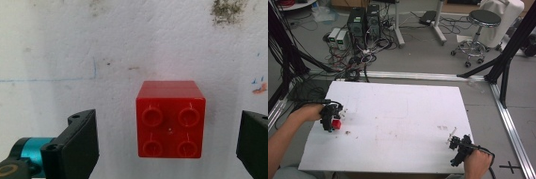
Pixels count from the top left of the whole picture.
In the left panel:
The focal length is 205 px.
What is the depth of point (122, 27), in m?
0.119
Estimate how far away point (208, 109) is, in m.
0.131
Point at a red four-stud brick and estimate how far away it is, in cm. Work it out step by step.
Location: (170, 119)
Edge pixels: (136, 119), (204, 119)
Span in the image = 204 - 136 = 68 px
Real span ~ 3.0 cm
Distance = focal length * real span / span in the image = 205 * 3.0 / 68 = 9.0 cm
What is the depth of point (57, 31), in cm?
12.2
